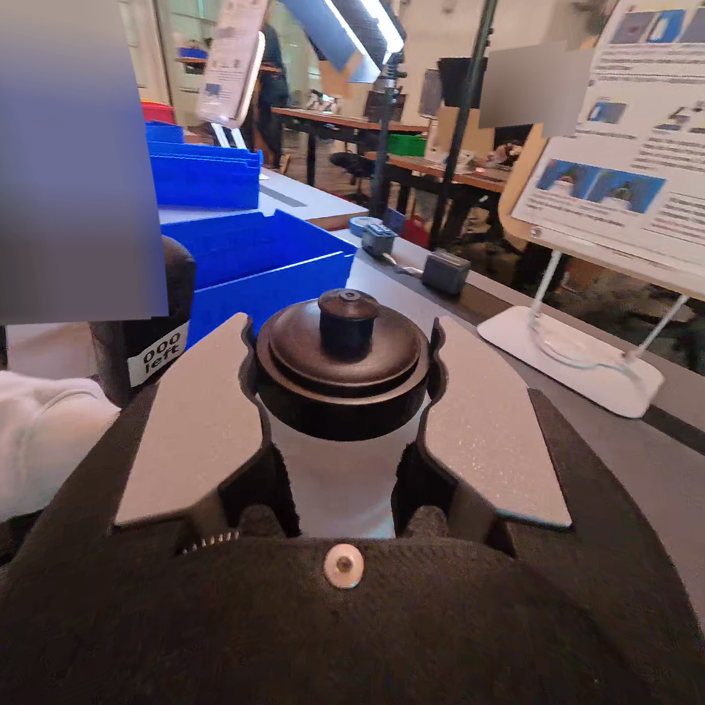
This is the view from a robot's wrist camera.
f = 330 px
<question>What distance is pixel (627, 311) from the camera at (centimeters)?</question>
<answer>205.0 centimeters</answer>
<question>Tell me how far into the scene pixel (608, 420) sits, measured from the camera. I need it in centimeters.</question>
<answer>41.0 centimeters</answer>
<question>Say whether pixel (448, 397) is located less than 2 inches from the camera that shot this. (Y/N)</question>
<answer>N</answer>
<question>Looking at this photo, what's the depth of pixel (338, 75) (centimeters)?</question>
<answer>235.6 centimeters</answer>
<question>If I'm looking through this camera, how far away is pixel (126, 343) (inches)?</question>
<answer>5.8 inches</answer>
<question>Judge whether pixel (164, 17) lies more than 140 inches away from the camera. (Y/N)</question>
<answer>Y</answer>
